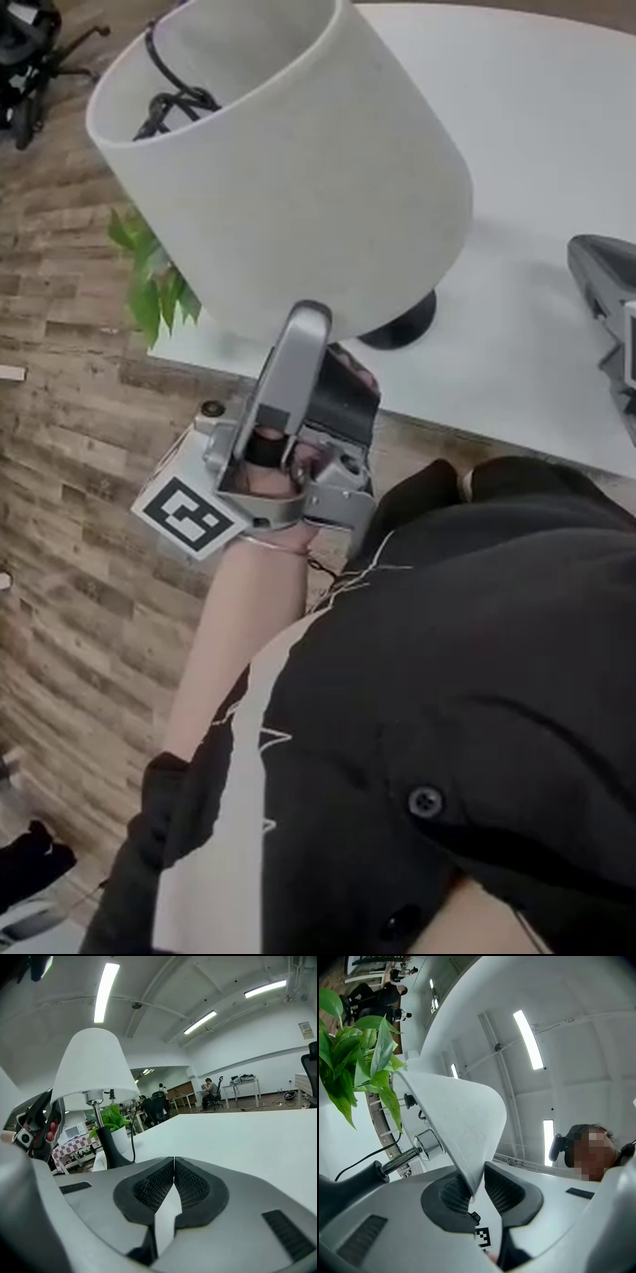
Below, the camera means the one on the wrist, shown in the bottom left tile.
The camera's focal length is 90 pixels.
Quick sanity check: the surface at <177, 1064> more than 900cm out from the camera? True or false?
False.
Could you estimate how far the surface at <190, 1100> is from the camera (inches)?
198.7in.
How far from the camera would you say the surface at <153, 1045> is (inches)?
131.4in.
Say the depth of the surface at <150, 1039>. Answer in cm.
324.8cm.
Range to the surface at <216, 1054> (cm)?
303.6cm.
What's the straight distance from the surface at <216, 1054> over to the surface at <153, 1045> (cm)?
268.3cm.
